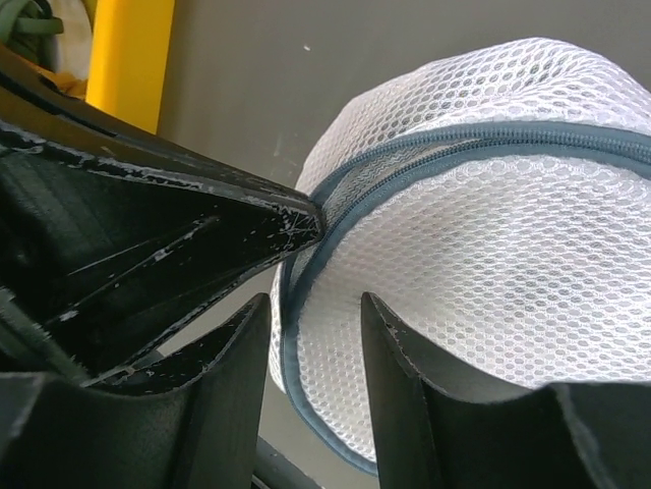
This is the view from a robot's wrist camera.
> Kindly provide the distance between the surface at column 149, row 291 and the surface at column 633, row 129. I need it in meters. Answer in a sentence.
The distance from the surface at column 149, row 291 to the surface at column 633, row 129 is 0.138 m.
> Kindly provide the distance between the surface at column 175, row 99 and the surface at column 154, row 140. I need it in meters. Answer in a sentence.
The distance from the surface at column 175, row 99 to the surface at column 154, row 140 is 0.187 m.
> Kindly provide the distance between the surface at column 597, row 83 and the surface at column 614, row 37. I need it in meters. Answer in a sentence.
The distance from the surface at column 597, row 83 to the surface at column 614, row 37 is 0.123 m.
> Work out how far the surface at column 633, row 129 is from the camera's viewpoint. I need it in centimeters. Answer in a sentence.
The distance between the lens and the surface at column 633, row 129 is 10.4 cm.
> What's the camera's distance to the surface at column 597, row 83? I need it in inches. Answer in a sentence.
The surface at column 597, row 83 sits 4.3 in from the camera.
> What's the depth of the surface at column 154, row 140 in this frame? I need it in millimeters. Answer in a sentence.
From the lens, the surface at column 154, row 140 is about 109 mm away.
